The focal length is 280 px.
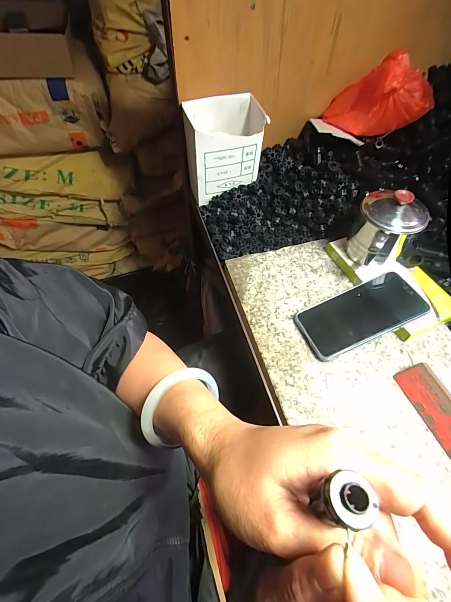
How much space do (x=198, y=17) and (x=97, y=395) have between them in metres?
0.462

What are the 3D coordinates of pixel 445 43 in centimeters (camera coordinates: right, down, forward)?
(38.3, -44.9, 49.4)

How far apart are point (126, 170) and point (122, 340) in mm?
838

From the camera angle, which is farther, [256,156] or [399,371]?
[256,156]

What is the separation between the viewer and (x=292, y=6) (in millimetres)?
387

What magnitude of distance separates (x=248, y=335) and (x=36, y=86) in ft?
2.748

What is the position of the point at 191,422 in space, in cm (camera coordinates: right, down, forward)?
(-2.2, 8.0, 18.9)

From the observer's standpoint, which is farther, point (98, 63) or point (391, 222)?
point (98, 63)

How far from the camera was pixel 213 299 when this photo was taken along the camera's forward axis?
106.0 cm

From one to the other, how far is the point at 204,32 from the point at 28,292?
16.03 inches

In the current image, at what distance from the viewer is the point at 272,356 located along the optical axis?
36.6 centimetres

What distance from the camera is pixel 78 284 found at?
10.79 inches

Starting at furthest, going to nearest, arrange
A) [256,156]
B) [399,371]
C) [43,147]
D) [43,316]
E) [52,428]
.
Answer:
[43,147], [256,156], [399,371], [43,316], [52,428]

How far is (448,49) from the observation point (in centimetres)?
50.5

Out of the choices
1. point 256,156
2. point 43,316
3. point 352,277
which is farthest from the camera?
point 256,156

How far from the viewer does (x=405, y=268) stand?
0.422m

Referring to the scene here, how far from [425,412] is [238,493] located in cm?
28.9

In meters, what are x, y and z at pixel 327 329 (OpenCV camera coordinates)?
(0.133, 0.037, 0.373)

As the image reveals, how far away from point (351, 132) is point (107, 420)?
579mm

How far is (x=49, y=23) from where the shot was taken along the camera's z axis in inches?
32.22

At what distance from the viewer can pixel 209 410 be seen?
0.639ft

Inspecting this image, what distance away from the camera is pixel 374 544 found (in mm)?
119

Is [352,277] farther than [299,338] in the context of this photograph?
Yes
